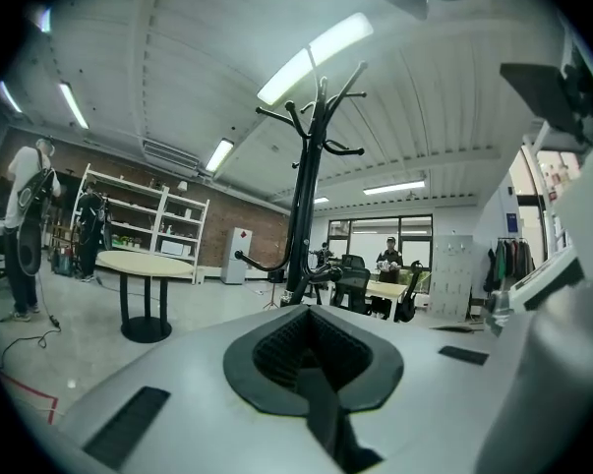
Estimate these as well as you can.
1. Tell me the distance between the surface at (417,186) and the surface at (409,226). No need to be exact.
177 cm
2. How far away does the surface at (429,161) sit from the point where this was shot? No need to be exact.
175 cm
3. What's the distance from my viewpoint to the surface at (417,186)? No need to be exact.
208 cm
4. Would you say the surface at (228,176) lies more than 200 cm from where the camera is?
yes
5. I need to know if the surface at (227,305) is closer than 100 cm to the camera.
no
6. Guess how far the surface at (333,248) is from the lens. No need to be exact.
490 cm
